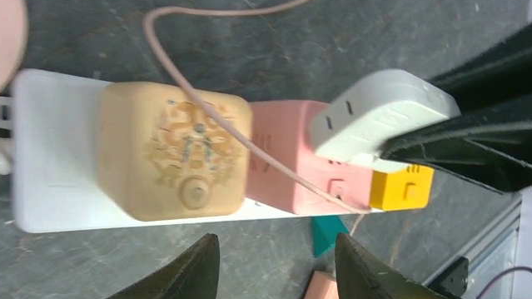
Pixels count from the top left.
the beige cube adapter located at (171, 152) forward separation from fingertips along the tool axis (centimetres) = 2.6
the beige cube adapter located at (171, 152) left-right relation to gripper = left
